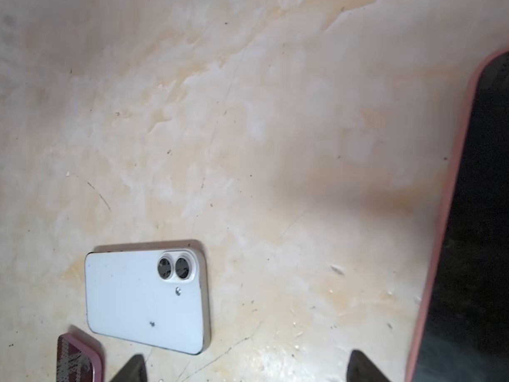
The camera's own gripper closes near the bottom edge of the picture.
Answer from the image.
the phone at (146, 287) forward separation from the jaw tips along the gripper's pointing direction (centimeters): 11.5
the phone at (146, 287) left or right of hand: left
